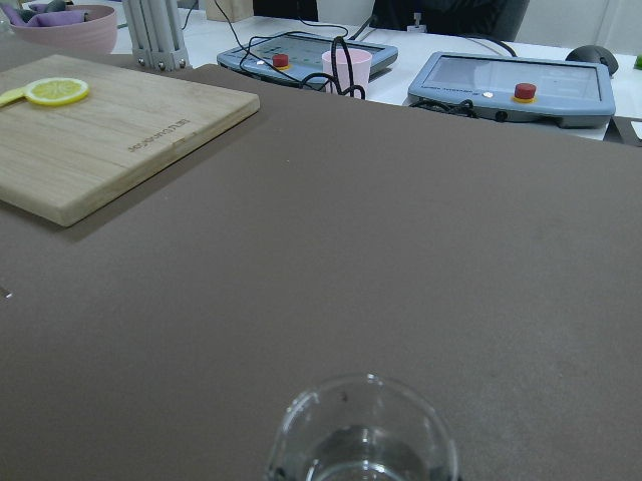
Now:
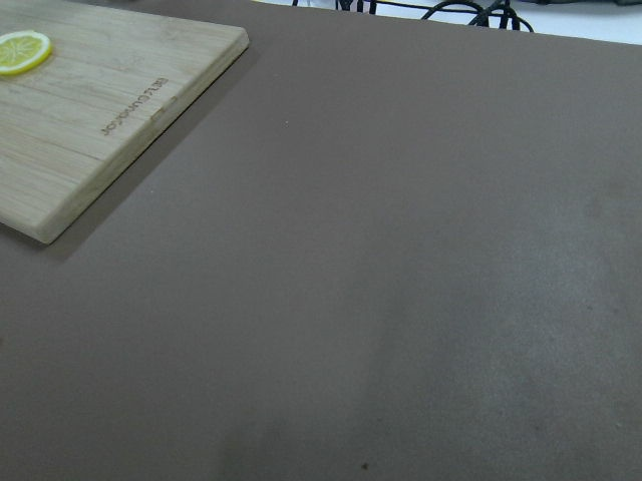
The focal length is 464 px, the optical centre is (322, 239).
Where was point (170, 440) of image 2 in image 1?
[165, 374]
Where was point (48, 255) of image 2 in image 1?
[65, 235]
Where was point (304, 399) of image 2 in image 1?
[292, 348]
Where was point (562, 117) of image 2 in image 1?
[513, 174]
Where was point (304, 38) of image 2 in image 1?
[306, 109]
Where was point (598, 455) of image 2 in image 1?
[545, 397]
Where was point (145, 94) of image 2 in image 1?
[169, 128]
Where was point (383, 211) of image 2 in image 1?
[367, 224]
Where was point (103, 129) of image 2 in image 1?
[130, 148]
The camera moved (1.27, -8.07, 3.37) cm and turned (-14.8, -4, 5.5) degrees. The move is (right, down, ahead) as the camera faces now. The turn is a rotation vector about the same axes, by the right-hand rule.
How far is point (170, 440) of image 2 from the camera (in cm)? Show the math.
In image 1: (165, 374)
Lens distortion: small
Corrected for the turn = (165, 374) rotated by (14.8, 4, -5.5) degrees = (213, 261)
Shift in y = 261 - 440 = -179 px
Pixels from centre = 261 - 239 = 22 px
Depth = (focal length × move down - pixels from centre × move ahead) / shift = (464 × (-8.07) - 22 × 3.37) / (-179) = (-3744.48 - 74.14) / (-179) = -3818.62 / (-179) = 21.3 cm
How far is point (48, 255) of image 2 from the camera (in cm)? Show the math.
In image 1: (65, 235)
Lens distortion: small
Corrected for the turn = (65, 235) rotated by (14.8, 4, -5.5) degrees = (94, 138)
Shift in y = 138 - 255 = -117 px
Pixels from centre = 138 - 239 = -101 px
Depth = (focal length × move down - pixels from centre × move ahead) / shift = (464 × (-8.07) - (-101) × 3.37) / (-117) = (-3744.48 - (-340.37)) / (-117) = -3404.11 / (-117) = 29.1 cm
